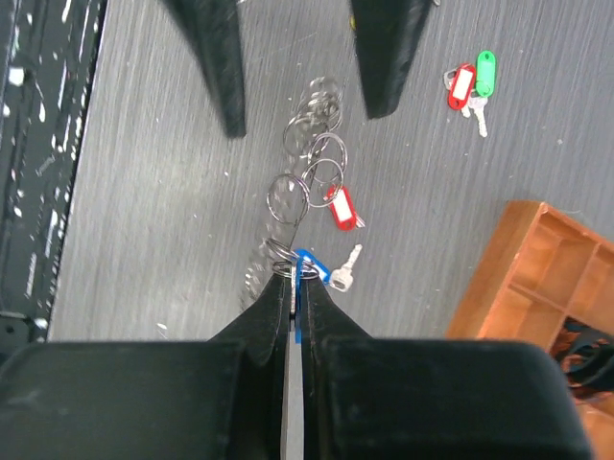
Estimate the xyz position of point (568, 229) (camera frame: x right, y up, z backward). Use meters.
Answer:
(0.290, 0.005, -0.405)

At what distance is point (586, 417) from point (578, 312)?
0.536 m

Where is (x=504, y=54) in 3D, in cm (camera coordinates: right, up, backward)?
(22.1, 19.7, -40.7)

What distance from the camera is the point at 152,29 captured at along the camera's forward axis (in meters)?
0.332

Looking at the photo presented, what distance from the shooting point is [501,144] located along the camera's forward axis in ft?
1.370

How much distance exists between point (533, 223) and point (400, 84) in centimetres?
33.2

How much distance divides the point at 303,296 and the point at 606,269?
1.656ft

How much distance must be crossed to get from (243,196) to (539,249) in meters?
0.348

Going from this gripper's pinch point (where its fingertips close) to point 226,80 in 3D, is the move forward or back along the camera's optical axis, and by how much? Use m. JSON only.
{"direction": "back", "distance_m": 0.044}

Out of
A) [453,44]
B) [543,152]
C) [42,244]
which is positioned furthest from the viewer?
[543,152]

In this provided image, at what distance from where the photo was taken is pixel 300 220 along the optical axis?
0.379 meters

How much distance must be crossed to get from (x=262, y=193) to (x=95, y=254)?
6.43 inches

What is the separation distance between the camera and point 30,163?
0.323 m

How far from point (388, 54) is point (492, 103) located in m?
0.358

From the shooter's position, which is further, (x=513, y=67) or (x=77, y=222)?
(x=513, y=67)

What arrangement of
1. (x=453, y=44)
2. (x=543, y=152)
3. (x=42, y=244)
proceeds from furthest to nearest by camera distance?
(x=543, y=152), (x=453, y=44), (x=42, y=244)

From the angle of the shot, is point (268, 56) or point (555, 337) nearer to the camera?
point (268, 56)

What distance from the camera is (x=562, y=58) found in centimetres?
42.3

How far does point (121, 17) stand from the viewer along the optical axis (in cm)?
32.6

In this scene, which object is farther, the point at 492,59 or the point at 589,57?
the point at 589,57

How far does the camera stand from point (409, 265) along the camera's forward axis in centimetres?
41.0

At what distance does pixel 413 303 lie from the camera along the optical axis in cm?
41.6

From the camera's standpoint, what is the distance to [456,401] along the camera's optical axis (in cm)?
3.1

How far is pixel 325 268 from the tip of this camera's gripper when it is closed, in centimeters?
24.0

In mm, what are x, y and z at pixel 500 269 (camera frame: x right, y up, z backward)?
(208, -37, -392)

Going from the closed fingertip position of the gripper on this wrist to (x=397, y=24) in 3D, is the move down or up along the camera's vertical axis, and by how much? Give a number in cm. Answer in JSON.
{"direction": "up", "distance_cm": 7.8}

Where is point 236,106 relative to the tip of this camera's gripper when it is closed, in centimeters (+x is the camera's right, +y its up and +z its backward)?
(-1.7, 5.5, 3.9)
